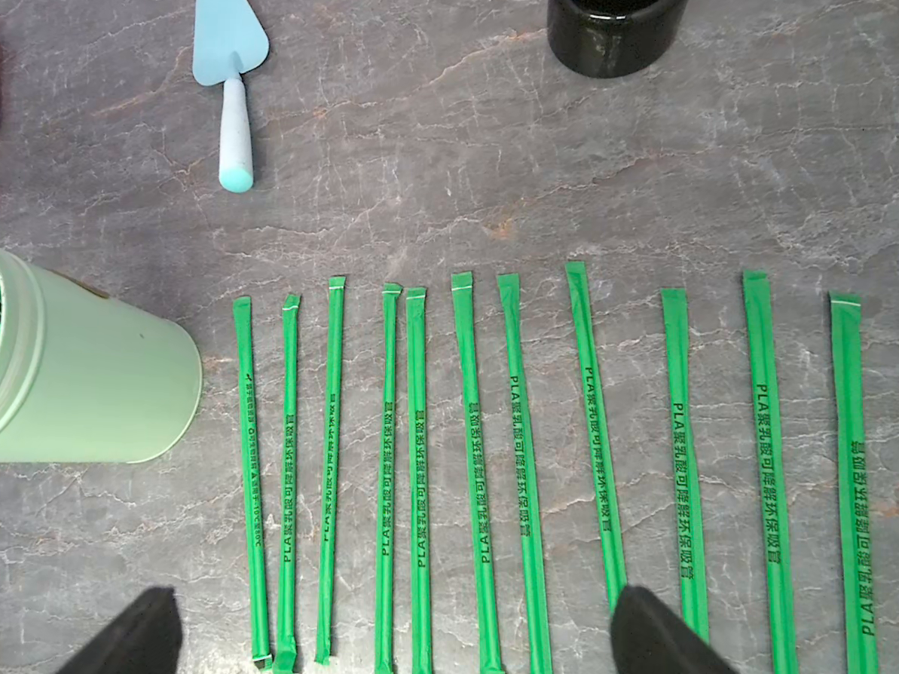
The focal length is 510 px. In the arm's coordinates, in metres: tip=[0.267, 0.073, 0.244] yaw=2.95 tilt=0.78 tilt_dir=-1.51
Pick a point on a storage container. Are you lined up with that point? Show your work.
Storage container: at (101, 378)
Where the gripper would land if lowered vertically: (480, 532)
Offset right in the image: about -0.216 m
Offset up in the image: about 0.080 m
Image right, in the arm's axes = (cos(yaw), sin(yaw)) = (cos(2.95), sin(2.95)) = (-0.982, 0.190)
Image up, in the arm's axes = (-sin(yaw), cos(yaw)) = (-0.190, -0.982)
Move = offset right * image right + offset up * image up = -0.216 * (-0.982, 0.190) + 0.080 * (-0.190, -0.982) = (0.197, -0.120) m
Goal = tip + move = (0.267, 0.073) + (0.197, -0.120) = (0.464, -0.047) m
Distance to move = sqrt(0.197^2 + (-0.120)^2) = 0.231 m
Lined up (within 0.02 m)? 0.231 >= 0.02, so no
